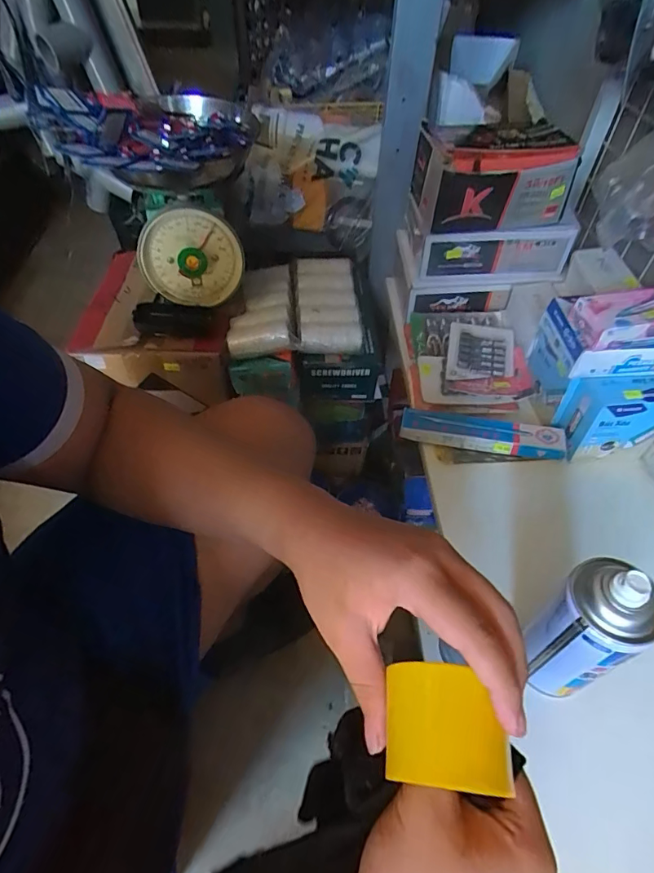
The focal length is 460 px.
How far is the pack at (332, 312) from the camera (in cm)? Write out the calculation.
Endpoints: (327, 258), (327, 354)
Actual span ≈ 15.7 cm
Span in pixels = 354 - 258 = 96 px
Distance = focal length × actual span / span in pixels = 460 × 15.7 / 96 = 75.2 cm
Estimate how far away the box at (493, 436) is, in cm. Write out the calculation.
Endpoints: (401, 423), (566, 446)
Actual span ≈ 22.2 cm
Span in pixels = √((566 - 401)² + (446 - 423)²) = 167 px
Distance = focal length × actual span / span in pixels = 460 × 22.2 / 167 = 61.1 cm
